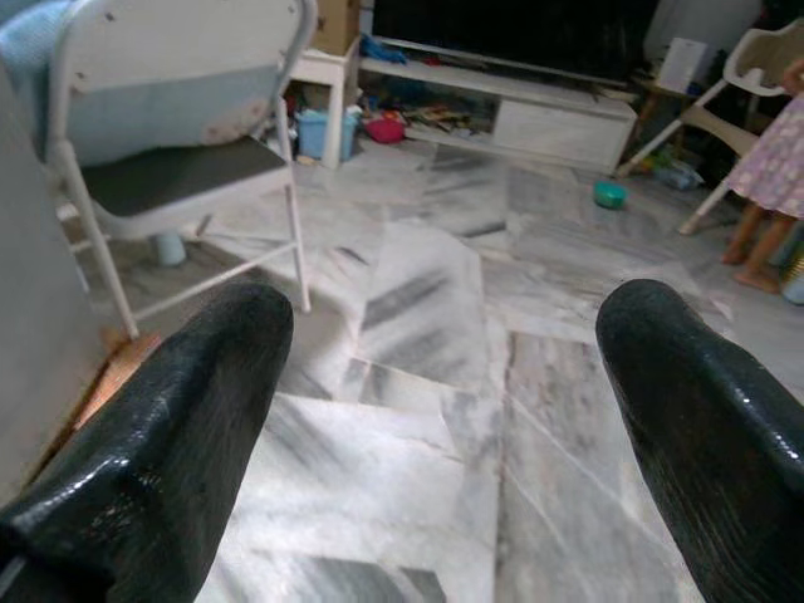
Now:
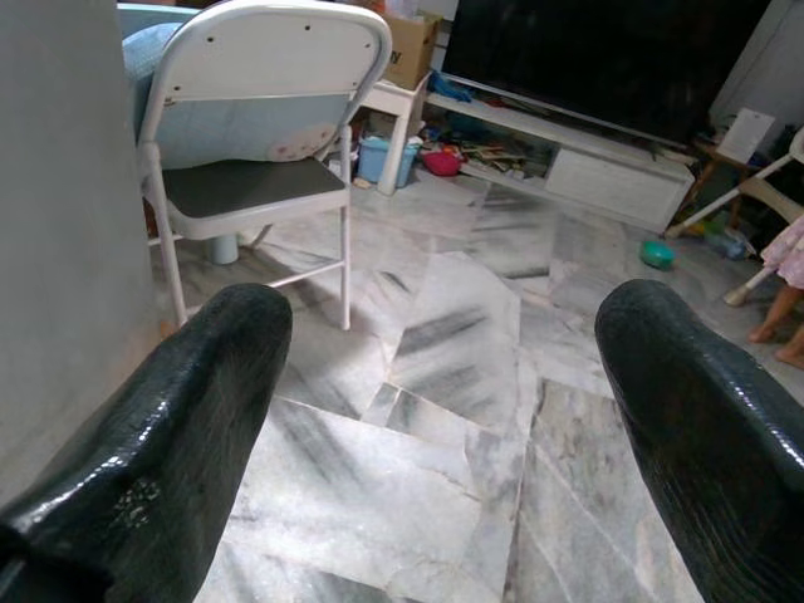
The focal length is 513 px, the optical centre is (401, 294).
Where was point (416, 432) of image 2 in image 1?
[391, 404]
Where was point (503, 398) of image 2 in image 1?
[474, 357]
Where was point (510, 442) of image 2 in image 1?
[486, 399]
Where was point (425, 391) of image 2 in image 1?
[395, 361]
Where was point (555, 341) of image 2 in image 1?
[520, 293]
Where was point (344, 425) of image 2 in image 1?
[317, 407]
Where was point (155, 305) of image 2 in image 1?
[94, 313]
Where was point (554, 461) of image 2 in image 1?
[532, 411]
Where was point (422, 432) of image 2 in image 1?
[397, 403]
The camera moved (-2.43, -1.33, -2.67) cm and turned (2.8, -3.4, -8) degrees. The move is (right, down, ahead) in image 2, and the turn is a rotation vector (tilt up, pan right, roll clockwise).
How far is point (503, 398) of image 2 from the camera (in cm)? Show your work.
Same point in image 1: (474, 357)
Lens distortion: small
With the camera's turn undone = (474, 357) rotated by (-2.8, 3.4, 8) degrees = (494, 395)
Parallax in x = 494 − 503 = -9 px, too small to triangulate
Depth by eye ≈ 122.7 cm
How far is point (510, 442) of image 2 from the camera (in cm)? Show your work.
Same point in image 1: (486, 399)
Lens distortion: small
With the camera's turn undone = (486, 399) rotated by (-2.8, 3.4, 8) degrees = (501, 440)
Parallax in x = 501 − 510 = -9 px, too small to triangulate
Depth by eye ≈ 112.2 cm
